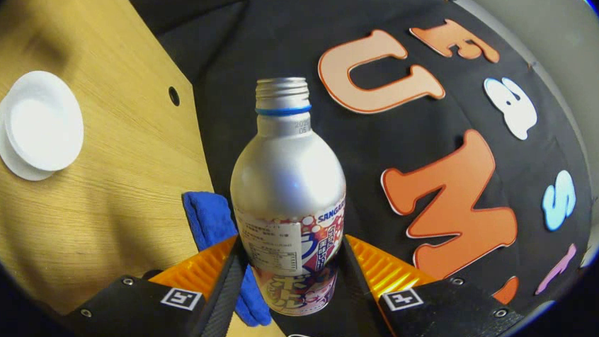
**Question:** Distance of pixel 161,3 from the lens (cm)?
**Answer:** About 43.6 cm

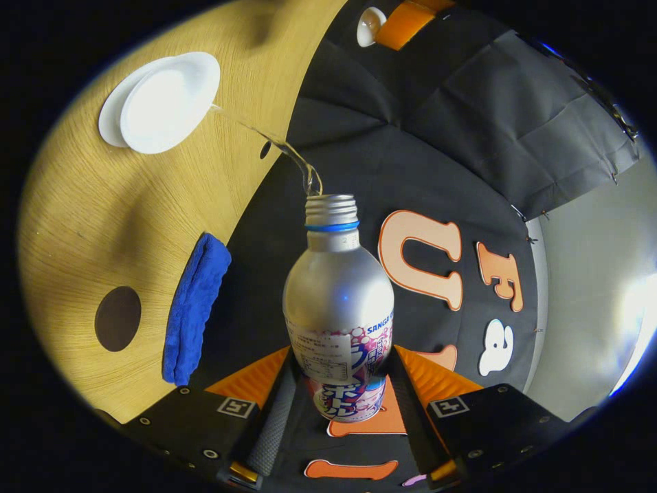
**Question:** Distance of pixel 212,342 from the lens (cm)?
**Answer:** About 37.4 cm

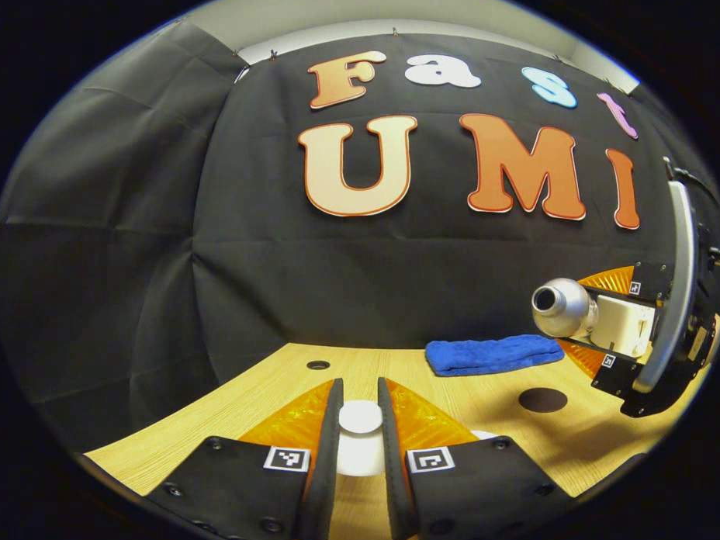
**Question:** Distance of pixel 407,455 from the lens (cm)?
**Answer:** About 6.0 cm

